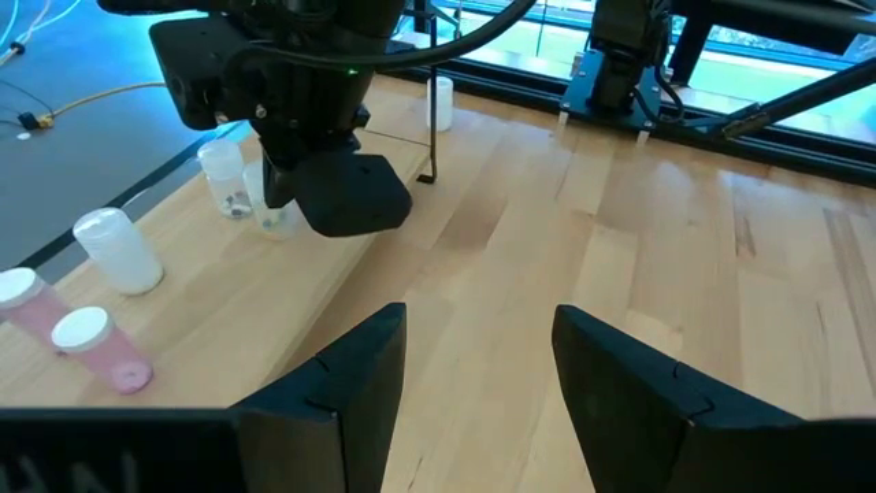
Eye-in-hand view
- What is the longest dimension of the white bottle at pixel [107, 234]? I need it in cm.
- around 6.6 cm
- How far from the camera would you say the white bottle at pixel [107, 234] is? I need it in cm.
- around 30.0 cm
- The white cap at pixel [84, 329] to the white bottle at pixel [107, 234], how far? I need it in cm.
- around 8.6 cm
